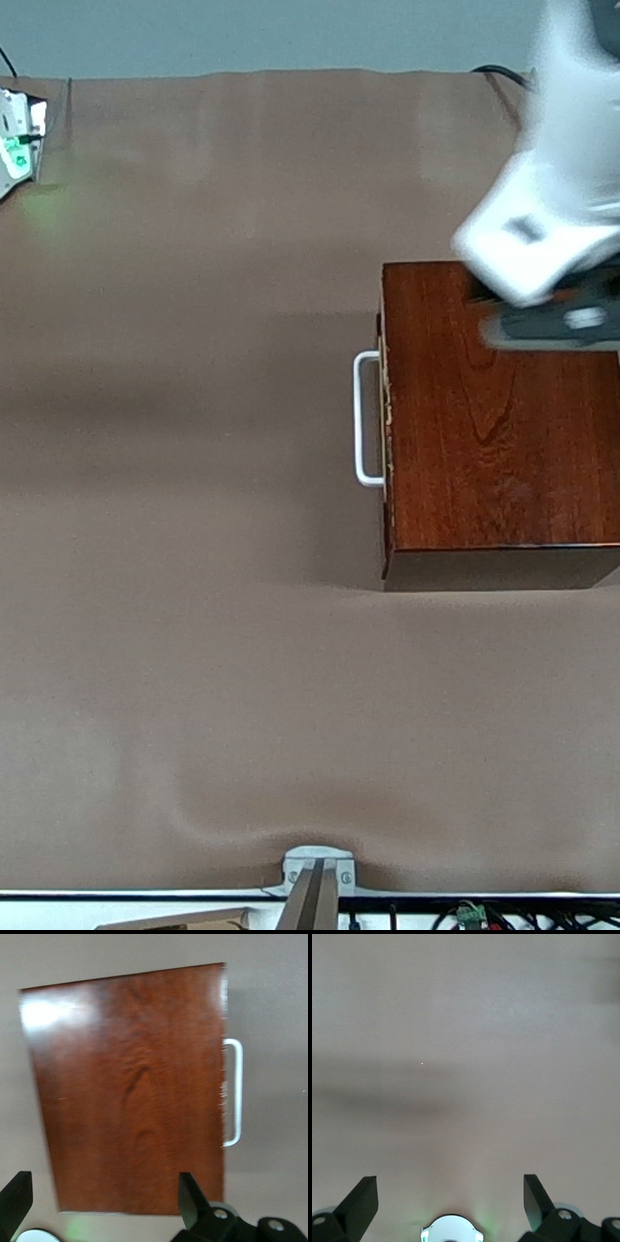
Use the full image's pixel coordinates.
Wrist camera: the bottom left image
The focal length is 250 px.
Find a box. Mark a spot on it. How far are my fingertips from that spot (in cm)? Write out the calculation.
Where the fingertips would meet: pixel (105, 1184), depth ~ 16.4 cm
Box: pixel (132, 1089), depth ~ 33.5 cm
Ahead = object depth - fingertip depth = 33.5 - 16.4 = 17.1 cm
Right of the fingertips ~ 2.6 cm
Down from the fingertips ~ -6.5 cm
Distance = sqrt(ahead**2 + right**2 + down**2) = sqrt(17.1**2 + 2.6**2 + (-6.5)**2) = 18.5 cm
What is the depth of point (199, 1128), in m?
0.335
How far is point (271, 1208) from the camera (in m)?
0.576
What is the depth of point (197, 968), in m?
0.289
